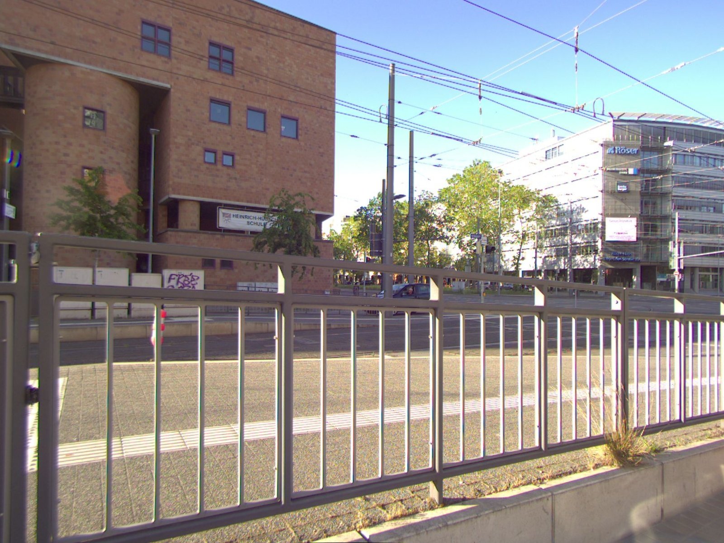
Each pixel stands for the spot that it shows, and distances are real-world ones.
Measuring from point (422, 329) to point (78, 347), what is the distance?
8.13 metres

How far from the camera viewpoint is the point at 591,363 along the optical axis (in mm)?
6291

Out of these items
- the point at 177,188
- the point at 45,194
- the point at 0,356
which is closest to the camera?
the point at 0,356

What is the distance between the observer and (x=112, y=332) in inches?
387

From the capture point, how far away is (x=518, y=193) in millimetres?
62934

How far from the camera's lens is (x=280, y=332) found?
36.9 feet

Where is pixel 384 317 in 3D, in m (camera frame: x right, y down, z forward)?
(0.77, 1.54, 15.31)

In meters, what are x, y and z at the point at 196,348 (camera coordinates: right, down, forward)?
(-3.08, 1.38, 8.19)

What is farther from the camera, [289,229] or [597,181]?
[597,181]

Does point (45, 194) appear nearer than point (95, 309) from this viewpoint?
No

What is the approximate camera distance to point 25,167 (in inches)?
978

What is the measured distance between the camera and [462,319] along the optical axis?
1577 centimetres

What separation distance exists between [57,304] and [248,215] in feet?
65.5

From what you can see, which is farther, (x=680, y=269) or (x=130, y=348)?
(x=680, y=269)

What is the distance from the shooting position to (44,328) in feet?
30.0

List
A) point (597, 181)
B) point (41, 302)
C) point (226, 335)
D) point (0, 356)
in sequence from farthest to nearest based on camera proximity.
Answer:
1. point (597, 181)
2. point (41, 302)
3. point (226, 335)
4. point (0, 356)

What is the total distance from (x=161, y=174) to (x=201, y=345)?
2352cm

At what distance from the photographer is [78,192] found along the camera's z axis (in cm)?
2033

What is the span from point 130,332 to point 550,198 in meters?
63.9

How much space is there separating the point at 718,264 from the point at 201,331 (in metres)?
84.7

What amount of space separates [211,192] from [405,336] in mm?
22557

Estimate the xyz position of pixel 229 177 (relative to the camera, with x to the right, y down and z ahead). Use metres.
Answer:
(-8.96, -6.11, 29.93)

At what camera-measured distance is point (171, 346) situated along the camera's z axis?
7.92 m
